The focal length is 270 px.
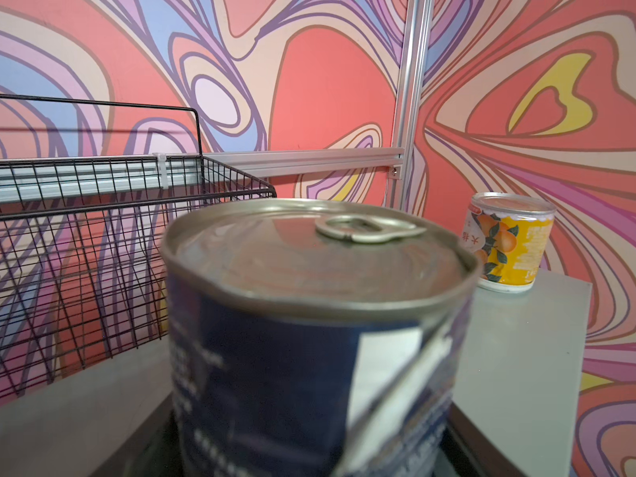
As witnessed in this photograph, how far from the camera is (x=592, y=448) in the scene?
1.453 feet

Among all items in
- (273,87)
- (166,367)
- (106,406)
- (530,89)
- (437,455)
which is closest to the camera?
(437,455)

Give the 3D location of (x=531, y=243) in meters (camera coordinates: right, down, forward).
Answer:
(0.182, 0.004, 0.238)

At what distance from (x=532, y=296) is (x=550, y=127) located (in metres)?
0.28

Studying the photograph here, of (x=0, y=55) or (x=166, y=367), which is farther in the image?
(x=0, y=55)

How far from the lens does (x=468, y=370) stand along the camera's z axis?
0.17m

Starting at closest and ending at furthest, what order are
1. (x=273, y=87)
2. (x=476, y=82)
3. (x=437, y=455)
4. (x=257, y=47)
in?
(x=437, y=455), (x=257, y=47), (x=273, y=87), (x=476, y=82)

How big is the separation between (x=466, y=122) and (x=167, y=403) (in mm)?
553

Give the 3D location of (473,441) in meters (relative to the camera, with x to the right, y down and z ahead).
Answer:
(0.036, 0.044, 0.065)

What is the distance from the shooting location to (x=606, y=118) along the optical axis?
1.160ft

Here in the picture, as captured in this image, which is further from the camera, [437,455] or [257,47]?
[257,47]

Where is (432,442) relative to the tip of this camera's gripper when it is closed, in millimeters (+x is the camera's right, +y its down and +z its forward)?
(31, -7, -33)

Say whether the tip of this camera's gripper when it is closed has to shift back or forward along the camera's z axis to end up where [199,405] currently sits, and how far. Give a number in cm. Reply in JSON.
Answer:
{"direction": "back", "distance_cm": 4.6}

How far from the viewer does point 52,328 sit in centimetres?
27.7

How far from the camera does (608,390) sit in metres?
0.41

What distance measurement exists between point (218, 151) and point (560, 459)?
0.39m

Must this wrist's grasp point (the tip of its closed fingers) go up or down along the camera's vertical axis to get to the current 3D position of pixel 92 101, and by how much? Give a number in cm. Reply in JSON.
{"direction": "up", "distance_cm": 16.0}

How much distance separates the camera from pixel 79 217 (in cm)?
27.0

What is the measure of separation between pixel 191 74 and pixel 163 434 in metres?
0.35

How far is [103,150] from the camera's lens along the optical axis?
27.1 centimetres

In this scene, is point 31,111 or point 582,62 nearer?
point 31,111

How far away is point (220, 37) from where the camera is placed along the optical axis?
0.32 meters

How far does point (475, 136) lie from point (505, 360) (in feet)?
1.31

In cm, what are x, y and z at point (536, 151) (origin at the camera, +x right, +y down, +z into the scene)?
(32.4, -12.2, 41.2)

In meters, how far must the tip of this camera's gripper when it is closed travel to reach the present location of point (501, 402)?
0.13

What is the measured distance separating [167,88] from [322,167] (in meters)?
0.23

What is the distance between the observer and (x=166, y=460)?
0.233ft
